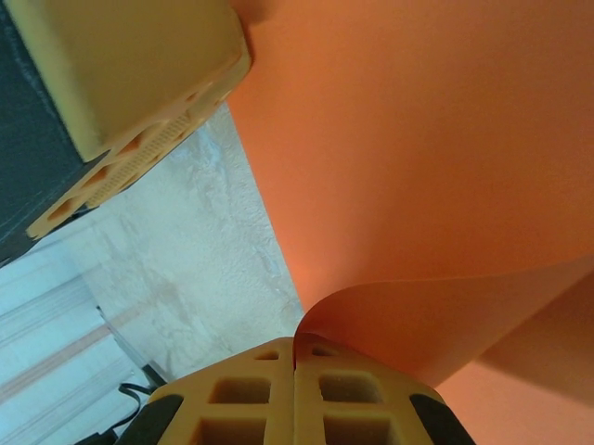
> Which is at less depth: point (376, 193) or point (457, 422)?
Point (457, 422).
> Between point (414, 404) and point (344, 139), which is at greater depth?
Point (344, 139).
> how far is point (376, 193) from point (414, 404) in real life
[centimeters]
4.2 centimeters.
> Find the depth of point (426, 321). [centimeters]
7.7 centimeters.
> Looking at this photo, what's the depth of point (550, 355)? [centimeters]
6.9 centimeters.
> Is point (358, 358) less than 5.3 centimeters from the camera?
Nope.
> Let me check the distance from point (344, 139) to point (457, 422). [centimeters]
5.7 centimeters.
